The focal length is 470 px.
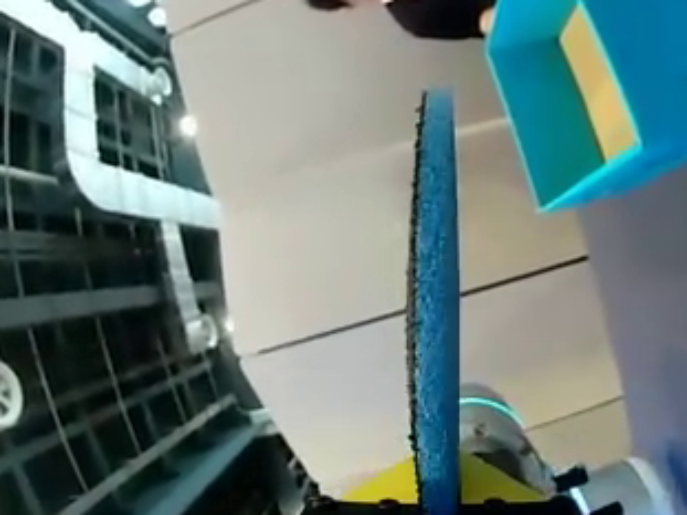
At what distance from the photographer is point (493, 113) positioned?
182.1 cm

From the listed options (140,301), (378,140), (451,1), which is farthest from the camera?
(140,301)

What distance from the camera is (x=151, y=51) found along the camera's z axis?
573.5 cm

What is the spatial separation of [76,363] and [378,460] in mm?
4206

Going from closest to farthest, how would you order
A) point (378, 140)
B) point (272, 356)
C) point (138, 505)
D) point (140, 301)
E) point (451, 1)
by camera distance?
point (451, 1)
point (272, 356)
point (378, 140)
point (138, 505)
point (140, 301)

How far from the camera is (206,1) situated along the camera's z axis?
173.2cm

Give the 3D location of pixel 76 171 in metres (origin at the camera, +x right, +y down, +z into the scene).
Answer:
(-3.033, -0.965, 4.532)

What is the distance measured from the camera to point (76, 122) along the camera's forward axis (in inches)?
178.83

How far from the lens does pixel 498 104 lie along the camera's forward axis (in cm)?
180.5

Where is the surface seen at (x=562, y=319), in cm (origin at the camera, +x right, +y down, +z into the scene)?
(82.4, 23.4, 161.6)

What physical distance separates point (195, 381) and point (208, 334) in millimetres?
756

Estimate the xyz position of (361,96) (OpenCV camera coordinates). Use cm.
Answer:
(5.3, -66.2, 184.0)

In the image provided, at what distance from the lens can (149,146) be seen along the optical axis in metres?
6.011

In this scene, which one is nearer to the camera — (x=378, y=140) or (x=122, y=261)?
(x=378, y=140)

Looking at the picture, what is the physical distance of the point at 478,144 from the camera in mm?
1806

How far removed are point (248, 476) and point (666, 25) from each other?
740.8 cm

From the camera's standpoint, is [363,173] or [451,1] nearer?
[451,1]

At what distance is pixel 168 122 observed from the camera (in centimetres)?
608.5

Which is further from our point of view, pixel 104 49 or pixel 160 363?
pixel 160 363

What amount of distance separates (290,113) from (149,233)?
4629 millimetres

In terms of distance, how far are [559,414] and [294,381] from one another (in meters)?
1.141

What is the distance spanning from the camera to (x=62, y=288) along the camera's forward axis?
475.7cm

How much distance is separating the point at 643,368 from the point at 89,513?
5471mm
